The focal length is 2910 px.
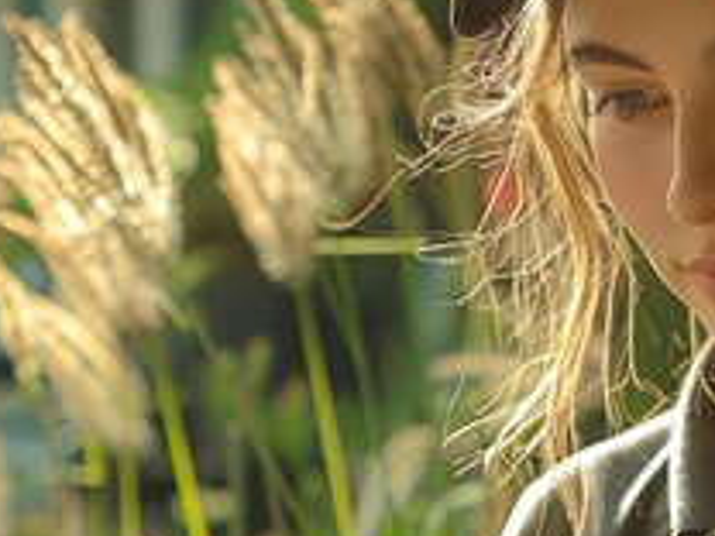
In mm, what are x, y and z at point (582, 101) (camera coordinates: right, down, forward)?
(143, -106, 1849)

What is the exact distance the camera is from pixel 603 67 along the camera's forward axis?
1.68 m

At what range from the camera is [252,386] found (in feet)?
12.1

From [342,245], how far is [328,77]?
0.20 meters

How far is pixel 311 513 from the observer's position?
3.56m

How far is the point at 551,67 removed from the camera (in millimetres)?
1858

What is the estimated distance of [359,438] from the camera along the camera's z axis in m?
4.16

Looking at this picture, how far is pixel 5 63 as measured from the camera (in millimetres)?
12427

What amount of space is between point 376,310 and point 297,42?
5907 mm

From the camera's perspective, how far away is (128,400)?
3.16 metres

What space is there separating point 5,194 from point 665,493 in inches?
62.2

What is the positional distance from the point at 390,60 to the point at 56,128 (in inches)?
14.1

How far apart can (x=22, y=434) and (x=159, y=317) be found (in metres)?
6.96

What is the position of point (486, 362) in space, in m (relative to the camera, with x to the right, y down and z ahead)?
(0.13, 0.10, 2.96)

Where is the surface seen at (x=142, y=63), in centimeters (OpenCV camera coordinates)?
(-86, -82, 1168)

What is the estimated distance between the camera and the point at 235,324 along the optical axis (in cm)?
864

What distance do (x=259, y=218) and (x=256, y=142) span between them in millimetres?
79

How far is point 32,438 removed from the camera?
387 inches
